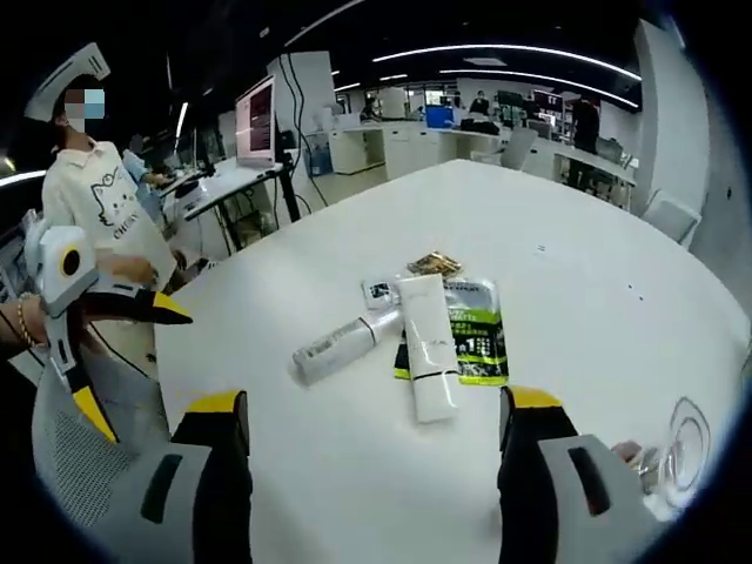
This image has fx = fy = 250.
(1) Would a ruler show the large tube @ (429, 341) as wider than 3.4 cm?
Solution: yep
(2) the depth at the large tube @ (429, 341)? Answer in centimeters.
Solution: 22.9 cm
